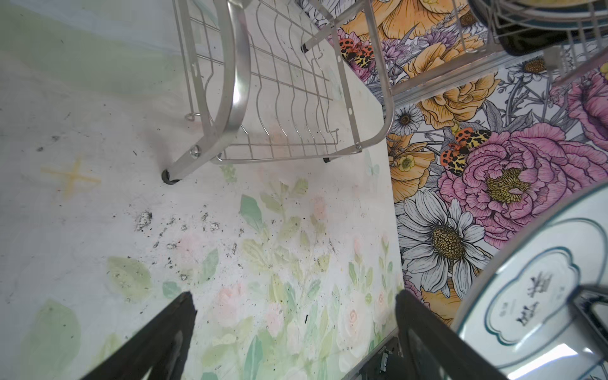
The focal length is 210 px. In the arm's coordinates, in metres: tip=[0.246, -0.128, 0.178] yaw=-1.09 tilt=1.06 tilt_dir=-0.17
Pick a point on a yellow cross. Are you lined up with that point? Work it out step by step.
Yellow cross: at (72, 176)
Spot straight below the gripper: (163, 280)
Error right in the image ≈ -0.078 m
Error up in the image ≈ 0.078 m
Image right, in the arm's axes = (cos(yaw), sin(yaw)) = (cos(-1.09), sin(-1.09)) = (0.462, -0.887)
Image up, in the arm's axes = (-sin(yaw), cos(yaw)) = (0.887, 0.462)
Move = error right × image right + error up × image up = -0.078 × (0.462, -0.887) + 0.078 × (0.887, 0.462) = (0.033, 0.105) m
Target = tip + move = (0.246, -0.128) + (0.033, 0.105) = (0.279, -0.023) m
Length of the move = √(0.033² + 0.105²) = 0.110 m
Lined up (within 0.02 m)? 0.110 ≥ 0.02, so no
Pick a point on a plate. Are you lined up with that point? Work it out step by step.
Plate: at (516, 321)
Spot straight below the gripper: (163, 280)
Error right in the image ≈ 0.194 m
Error up in the image ≈ -0.030 m
Image right, in the arm's axes = (cos(yaw), sin(yaw)) = (cos(-1.09), sin(-1.09)) = (0.462, -0.887)
Image up, in the arm's axes = (-sin(yaw), cos(yaw)) = (0.887, 0.462)
Move = error right × image right + error up × image up = 0.194 × (0.462, -0.887) + (-0.030) × (0.887, 0.462) = (0.063, -0.186) m
Target = tip + move = (0.246, -0.128) + (0.063, -0.186) = (0.309, -0.314) m
Length of the move = √(0.063² + (-0.186)²) = 0.196 m
Lined up (within 0.02 m)? 0.196 ≥ 0.02, so no
